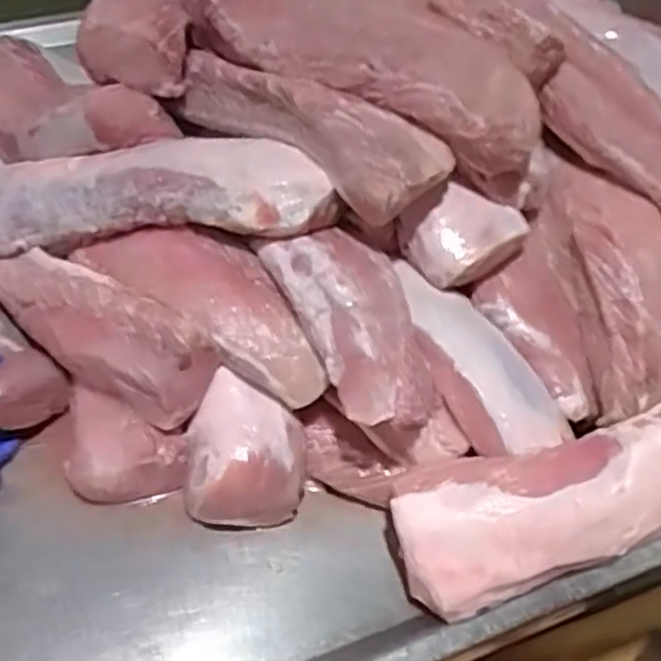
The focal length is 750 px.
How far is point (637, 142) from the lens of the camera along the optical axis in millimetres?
872

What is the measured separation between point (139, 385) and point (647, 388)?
0.527 meters

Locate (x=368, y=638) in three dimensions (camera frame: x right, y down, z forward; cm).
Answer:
(3.6, 29.4, 71.0)

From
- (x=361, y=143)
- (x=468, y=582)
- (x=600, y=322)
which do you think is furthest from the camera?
(x=600, y=322)

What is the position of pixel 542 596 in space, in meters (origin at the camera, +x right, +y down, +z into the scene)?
(0.205, 0.258, 0.730)

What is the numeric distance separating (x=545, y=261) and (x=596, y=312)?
8.4cm

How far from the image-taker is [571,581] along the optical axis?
2.436ft

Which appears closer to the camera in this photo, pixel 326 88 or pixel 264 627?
pixel 264 627

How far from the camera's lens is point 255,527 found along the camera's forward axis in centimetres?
77.4

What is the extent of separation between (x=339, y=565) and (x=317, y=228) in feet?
1.149

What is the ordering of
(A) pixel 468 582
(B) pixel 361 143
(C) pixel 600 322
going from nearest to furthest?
(A) pixel 468 582 < (B) pixel 361 143 < (C) pixel 600 322

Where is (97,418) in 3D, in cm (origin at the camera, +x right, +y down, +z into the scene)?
(-25.1, 9.4, 79.7)

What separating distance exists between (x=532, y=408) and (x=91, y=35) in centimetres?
63.8

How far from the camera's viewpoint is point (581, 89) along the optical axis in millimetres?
886

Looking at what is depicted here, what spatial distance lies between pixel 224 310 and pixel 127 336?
0.103m

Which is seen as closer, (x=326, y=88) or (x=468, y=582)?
(x=468, y=582)

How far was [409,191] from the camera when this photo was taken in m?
0.767

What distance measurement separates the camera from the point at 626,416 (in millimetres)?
797

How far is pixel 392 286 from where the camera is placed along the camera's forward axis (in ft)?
2.526

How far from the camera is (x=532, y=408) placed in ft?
2.523

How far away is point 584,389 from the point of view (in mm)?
826

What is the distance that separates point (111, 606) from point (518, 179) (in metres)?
0.602

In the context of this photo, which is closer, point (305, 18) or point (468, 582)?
point (468, 582)
